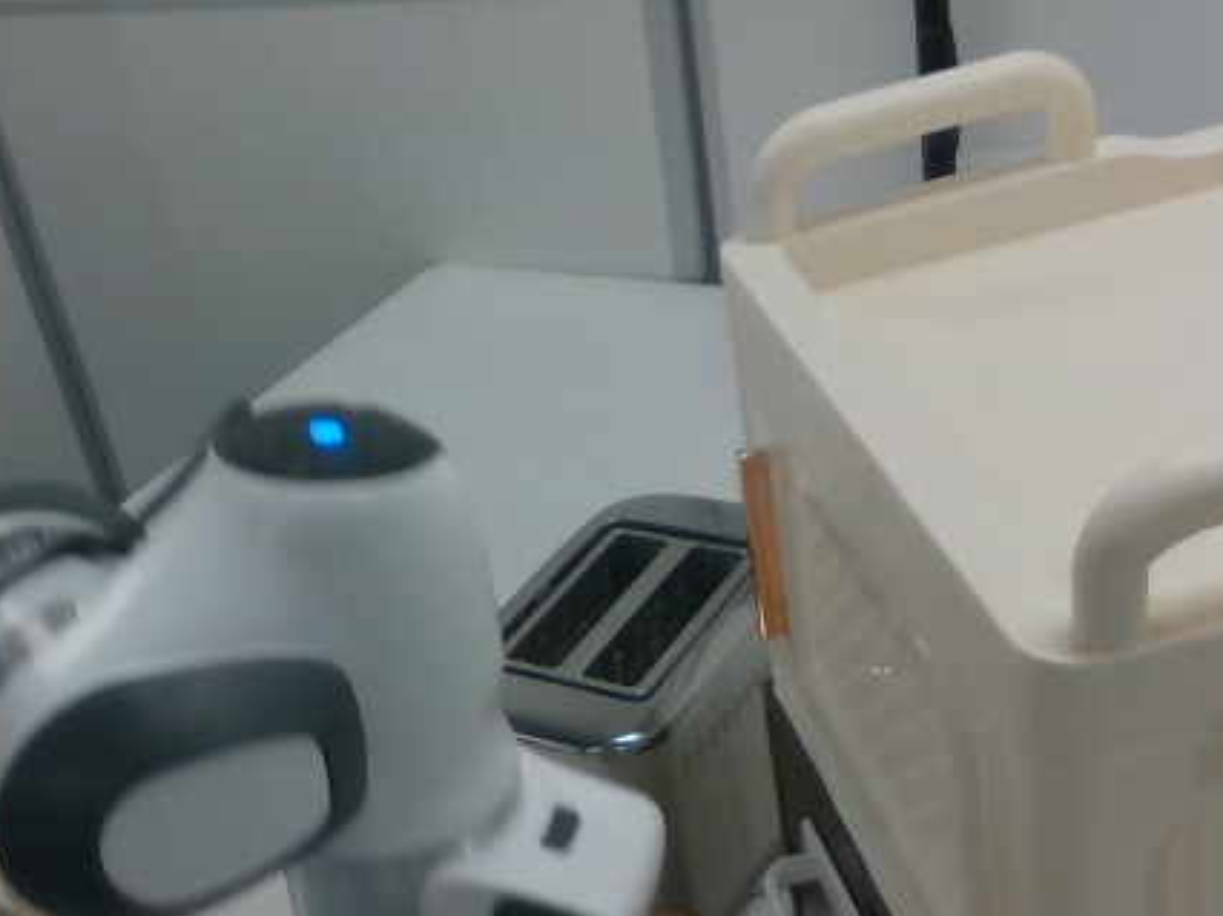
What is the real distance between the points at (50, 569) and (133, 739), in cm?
8.5
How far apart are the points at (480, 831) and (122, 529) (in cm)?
16.0
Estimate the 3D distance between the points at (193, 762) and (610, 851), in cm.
15.9
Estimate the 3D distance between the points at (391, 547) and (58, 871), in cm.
13.3
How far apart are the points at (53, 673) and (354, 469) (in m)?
0.10
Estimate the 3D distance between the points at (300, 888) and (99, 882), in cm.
10.7
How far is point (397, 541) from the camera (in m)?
0.51
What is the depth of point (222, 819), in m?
0.50
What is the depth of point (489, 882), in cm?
55.8
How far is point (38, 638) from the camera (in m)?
0.51
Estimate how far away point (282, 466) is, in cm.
50.7
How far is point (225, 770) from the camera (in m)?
0.49
